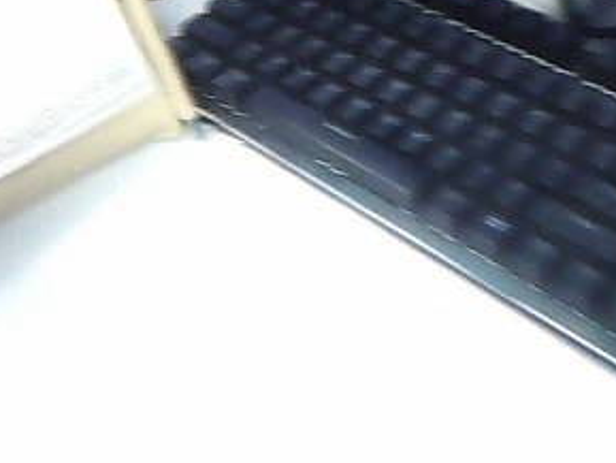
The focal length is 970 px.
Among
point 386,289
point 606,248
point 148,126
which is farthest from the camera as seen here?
point 148,126

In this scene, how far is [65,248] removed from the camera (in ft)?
1.679

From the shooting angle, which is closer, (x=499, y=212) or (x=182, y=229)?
(x=499, y=212)

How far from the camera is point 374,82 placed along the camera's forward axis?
19.04 inches

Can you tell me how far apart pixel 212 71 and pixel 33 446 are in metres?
0.202

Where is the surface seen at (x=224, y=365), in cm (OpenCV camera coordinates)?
(-3.7, 6.0, 45.2)

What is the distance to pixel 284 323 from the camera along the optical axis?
45.8 cm

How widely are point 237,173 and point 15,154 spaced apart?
0.106 meters

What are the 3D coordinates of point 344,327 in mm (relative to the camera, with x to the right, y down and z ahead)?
(17, 44, 449)

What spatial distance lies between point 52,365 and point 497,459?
210mm

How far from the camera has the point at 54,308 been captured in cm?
49.1

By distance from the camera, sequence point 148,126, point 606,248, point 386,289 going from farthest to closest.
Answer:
point 148,126
point 386,289
point 606,248

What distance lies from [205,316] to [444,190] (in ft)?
0.419

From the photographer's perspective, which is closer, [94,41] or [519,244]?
[519,244]

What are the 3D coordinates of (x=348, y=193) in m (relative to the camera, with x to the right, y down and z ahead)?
(0.019, -0.018, 0.465)

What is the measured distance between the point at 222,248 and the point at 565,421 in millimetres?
189

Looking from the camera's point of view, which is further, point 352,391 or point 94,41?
point 94,41

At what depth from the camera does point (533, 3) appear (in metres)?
0.500

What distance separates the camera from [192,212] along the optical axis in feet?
1.672

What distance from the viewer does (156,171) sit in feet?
1.740

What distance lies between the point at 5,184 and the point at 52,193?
0.024 meters

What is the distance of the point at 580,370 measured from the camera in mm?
411

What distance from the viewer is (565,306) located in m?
0.391
